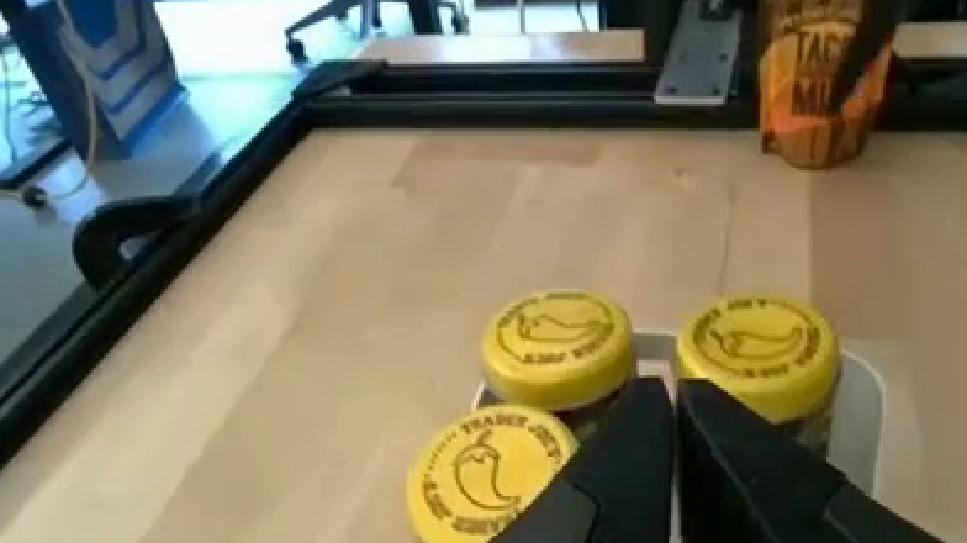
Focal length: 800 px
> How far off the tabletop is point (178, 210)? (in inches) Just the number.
0.9
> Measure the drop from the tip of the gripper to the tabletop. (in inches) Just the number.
8.0
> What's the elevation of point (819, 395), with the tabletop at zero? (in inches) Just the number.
4.2
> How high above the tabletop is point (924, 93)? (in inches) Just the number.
0.7
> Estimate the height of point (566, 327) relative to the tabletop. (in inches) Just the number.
4.5
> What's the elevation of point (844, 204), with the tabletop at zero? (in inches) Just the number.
0.0
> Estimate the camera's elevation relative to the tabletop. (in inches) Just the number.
11.3
